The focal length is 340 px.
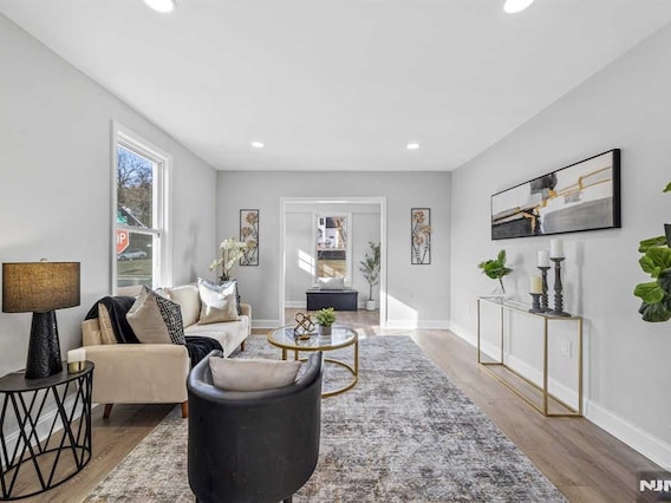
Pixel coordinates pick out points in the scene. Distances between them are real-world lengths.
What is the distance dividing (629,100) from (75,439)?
13.8 ft

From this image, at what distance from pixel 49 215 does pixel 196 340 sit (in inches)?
55.7

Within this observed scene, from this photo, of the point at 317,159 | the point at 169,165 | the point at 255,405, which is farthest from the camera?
the point at 317,159

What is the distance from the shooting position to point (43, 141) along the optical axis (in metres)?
2.16

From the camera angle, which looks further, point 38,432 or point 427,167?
point 427,167

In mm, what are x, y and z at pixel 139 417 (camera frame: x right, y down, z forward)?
(-1461, 1241, 2499)

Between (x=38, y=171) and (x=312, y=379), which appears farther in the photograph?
(x=38, y=171)

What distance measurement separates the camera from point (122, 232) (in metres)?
3.17

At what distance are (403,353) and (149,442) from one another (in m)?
2.74

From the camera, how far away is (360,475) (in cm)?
185

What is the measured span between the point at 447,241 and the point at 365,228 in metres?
2.78

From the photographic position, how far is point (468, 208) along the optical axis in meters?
4.72

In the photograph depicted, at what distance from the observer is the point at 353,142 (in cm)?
396

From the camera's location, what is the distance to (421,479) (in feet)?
5.95

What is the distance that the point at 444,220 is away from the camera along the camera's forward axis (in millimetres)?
5364

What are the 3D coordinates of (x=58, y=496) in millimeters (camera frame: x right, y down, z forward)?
(-1385, 1226, 1669)

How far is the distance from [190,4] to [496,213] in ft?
11.3

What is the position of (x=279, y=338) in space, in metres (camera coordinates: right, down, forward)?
(-0.51, 0.78, 3.03)

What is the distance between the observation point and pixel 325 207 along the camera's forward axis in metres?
7.83

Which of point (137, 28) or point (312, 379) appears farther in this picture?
point (137, 28)

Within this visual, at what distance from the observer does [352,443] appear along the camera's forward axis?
7.04 feet

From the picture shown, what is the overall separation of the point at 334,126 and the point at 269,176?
2135mm

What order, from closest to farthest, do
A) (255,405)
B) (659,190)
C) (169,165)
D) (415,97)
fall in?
1. (255,405)
2. (659,190)
3. (415,97)
4. (169,165)
